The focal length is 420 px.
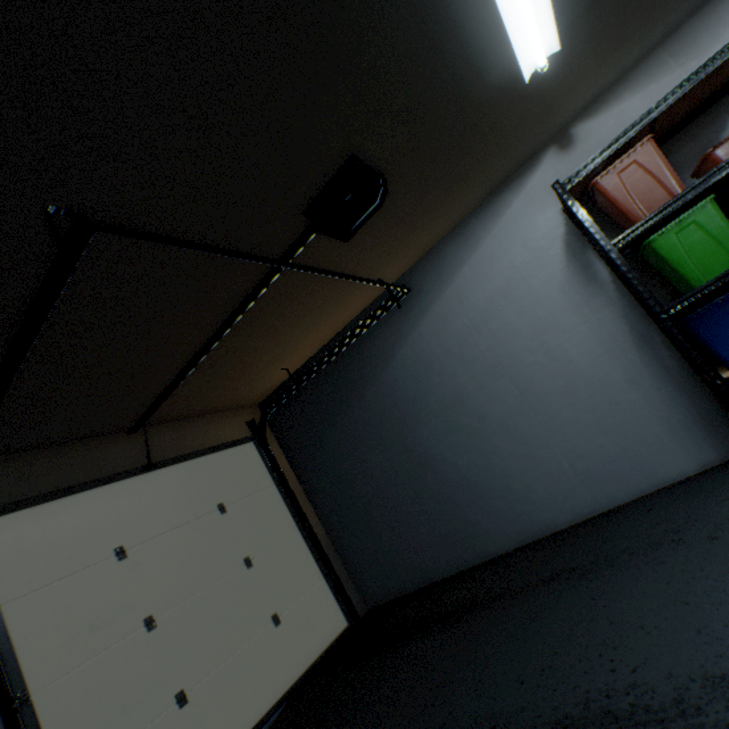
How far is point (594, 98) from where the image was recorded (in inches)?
117

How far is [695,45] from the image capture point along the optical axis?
271 centimetres

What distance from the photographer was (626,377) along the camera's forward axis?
299 cm

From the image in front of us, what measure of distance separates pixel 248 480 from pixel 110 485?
4.06 feet

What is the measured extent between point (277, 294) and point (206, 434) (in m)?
1.89

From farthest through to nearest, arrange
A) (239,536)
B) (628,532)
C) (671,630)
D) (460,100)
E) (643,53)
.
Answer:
(239,536), (643,53), (628,532), (460,100), (671,630)

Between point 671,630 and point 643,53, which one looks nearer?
point 671,630

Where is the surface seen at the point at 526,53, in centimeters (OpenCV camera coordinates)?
(79, -151, 212)

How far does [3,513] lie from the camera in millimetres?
2636

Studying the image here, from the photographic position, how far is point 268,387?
4.53 m

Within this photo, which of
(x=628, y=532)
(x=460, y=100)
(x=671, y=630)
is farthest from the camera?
(x=628, y=532)

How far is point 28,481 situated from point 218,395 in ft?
4.98

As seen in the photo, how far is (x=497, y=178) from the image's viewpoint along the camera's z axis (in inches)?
127

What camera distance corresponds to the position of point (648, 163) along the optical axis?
7.88ft

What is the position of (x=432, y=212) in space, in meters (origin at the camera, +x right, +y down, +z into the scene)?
(0.50, -1.10, 3.14)

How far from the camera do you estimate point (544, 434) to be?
3292 mm

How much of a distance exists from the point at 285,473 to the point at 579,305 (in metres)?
3.25

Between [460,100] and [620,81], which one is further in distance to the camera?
[620,81]

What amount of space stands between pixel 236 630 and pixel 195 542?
74cm

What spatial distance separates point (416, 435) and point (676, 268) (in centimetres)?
227

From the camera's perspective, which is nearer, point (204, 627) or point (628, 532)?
point (628, 532)

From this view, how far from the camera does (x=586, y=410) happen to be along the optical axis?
313cm

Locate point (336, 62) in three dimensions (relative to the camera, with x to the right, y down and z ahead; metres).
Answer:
(-0.11, -1.16, 1.68)
